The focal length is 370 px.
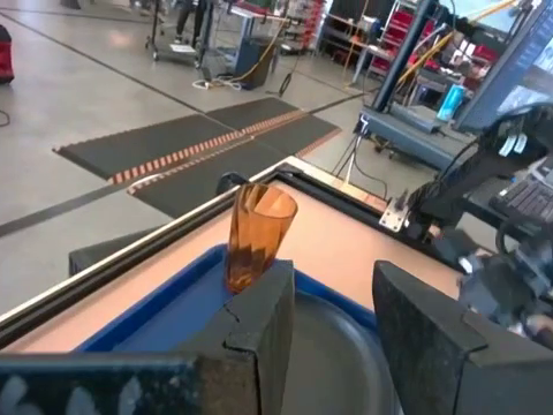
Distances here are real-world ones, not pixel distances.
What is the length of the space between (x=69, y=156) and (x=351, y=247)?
217.3 centimetres

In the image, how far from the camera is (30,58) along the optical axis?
350.8cm

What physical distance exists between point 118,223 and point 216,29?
12.820 feet

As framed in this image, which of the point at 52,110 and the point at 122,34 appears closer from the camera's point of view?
the point at 52,110

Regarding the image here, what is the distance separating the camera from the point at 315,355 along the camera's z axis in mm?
503

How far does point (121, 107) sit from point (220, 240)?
2866mm

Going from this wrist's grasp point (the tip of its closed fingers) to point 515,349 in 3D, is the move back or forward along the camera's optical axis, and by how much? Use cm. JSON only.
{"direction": "back", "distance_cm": 5.3}

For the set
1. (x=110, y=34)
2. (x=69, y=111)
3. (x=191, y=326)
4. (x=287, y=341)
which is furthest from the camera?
(x=110, y=34)

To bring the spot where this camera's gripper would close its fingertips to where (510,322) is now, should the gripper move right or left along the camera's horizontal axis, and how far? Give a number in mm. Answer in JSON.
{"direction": "right", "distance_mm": 231}

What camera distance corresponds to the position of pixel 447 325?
6.4 cm

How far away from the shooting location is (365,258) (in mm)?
772

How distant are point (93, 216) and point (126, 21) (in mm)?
4809

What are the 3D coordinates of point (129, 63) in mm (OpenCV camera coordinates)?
(-1575, -1544, 4117)

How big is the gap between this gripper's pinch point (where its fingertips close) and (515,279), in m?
0.366

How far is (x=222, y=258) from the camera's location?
64.9 centimetres

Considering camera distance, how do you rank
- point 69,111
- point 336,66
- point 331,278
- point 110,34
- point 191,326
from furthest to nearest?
1. point 336,66
2. point 110,34
3. point 69,111
4. point 331,278
5. point 191,326

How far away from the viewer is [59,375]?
0.116 ft

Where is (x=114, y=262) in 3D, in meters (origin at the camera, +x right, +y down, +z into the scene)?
(-0.238, 0.081, 0.565)

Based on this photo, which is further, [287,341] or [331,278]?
[331,278]

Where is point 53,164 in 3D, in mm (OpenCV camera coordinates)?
(-1313, -254, 2278)

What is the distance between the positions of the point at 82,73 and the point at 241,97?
1.552m

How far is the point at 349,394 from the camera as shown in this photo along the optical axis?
1.518ft

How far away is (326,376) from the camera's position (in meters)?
0.480

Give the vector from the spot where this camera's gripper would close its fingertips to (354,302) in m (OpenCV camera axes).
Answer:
(0.111, 0.136, 0.496)

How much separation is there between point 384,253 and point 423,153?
0.497m

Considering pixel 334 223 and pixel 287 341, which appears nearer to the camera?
pixel 287 341

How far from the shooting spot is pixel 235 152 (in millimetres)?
3018
